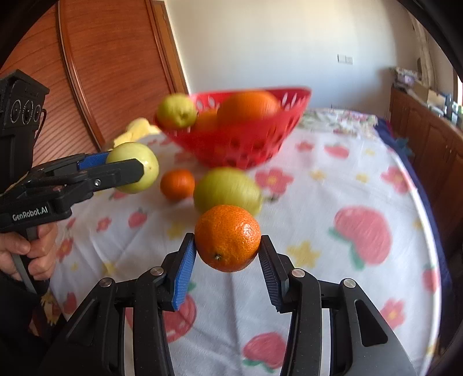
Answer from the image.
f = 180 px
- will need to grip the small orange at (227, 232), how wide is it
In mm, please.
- About 41 millimetres
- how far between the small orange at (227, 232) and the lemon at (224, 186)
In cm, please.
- About 7.8 centimetres
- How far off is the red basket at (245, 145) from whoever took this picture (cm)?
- About 19.4 centimetres
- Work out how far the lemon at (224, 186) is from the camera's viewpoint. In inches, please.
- About 6.8 inches
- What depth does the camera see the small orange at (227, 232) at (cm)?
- About 10.0 centimetres
